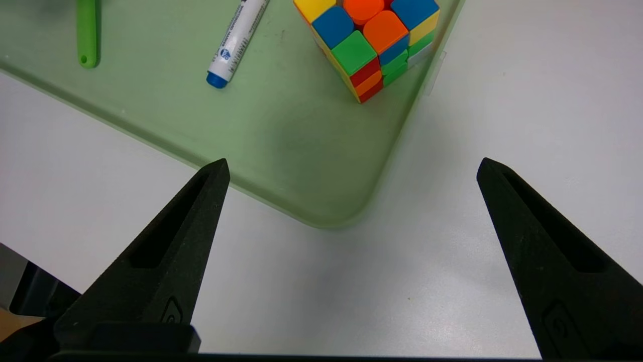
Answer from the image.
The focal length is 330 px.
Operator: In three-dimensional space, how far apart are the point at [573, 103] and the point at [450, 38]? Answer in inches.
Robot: 3.4
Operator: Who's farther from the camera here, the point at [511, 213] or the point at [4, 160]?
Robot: point at [4, 160]
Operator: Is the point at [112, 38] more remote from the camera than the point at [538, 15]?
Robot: Yes
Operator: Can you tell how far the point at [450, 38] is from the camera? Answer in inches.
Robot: 8.4
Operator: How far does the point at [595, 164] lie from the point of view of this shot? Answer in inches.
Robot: 7.7
